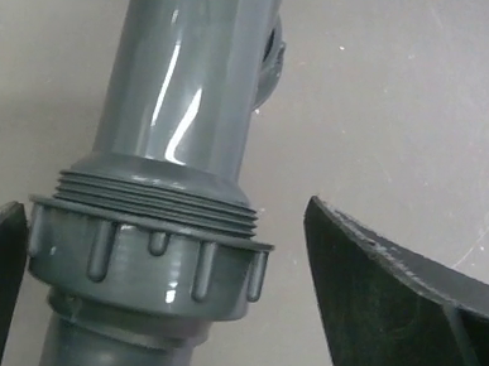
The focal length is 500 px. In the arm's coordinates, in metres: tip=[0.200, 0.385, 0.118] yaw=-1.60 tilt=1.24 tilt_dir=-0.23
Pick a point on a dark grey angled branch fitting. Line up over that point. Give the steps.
Dark grey angled branch fitting: at (188, 54)
Where the gripper would land: (168, 213)
Gap right in the picture ≈ -0.014 m (measured parallel to the ground, though from here the point appears right of the landing spot)
Gap up in the picture ≈ 0.035 m
Picture right, in the arm's axes = (cos(yaw), sin(yaw)) = (cos(-1.60), sin(-1.60)) = (-0.029, -1.000)
Picture up, in the arm's axes = (-sin(yaw), cos(yaw)) = (1.000, -0.029)
Move = gap right × picture right + gap up × picture up = -0.014 × (-0.029, -1.000) + 0.035 × (1.000, -0.029) = (0.035, 0.013) m
New position = tip + move = (0.200, 0.385) + (0.035, 0.013) = (0.235, 0.398) m
Length of the move = √(0.035² + 0.013²) = 0.037 m
Lined up before moving (within 0.02 m)? 0.037 ≥ 0.02, so no
